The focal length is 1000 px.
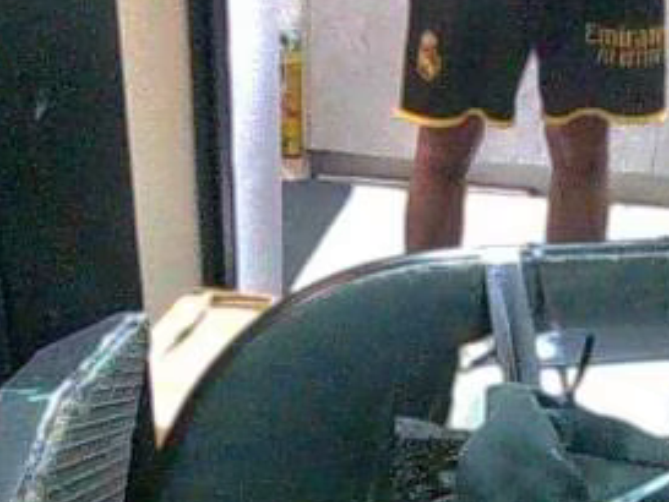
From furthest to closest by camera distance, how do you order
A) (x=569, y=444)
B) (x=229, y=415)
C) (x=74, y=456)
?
(x=229, y=415) → (x=569, y=444) → (x=74, y=456)

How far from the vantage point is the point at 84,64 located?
0.327 meters

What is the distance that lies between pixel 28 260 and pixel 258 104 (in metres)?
0.810

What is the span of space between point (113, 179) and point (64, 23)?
0.227 feet

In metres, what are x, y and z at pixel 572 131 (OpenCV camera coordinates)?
(0.292, -0.149, 1.225)

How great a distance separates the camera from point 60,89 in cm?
31.5

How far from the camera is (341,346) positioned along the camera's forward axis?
417 mm

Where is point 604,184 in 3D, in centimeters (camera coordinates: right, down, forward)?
(34.4, -8.6, 127.5)

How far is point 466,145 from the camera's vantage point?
1.228m

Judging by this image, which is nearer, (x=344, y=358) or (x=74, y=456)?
(x=74, y=456)

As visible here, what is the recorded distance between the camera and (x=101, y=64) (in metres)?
0.338

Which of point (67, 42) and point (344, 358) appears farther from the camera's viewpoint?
point (344, 358)

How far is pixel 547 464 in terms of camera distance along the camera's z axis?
11.54 inches

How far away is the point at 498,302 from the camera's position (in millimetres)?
408

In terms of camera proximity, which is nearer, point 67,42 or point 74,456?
point 74,456

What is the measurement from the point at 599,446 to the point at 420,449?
0.202ft

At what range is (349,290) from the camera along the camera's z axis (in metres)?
0.425

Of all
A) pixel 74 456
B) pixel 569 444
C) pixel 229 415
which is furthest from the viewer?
pixel 229 415

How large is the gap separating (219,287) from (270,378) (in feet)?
2.213

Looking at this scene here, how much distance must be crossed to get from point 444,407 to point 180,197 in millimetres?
637

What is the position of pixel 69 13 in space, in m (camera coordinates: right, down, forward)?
(-0.084, -0.076, 0.312)

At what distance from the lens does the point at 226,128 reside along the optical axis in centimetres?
103.9

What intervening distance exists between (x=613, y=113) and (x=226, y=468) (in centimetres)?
92.0
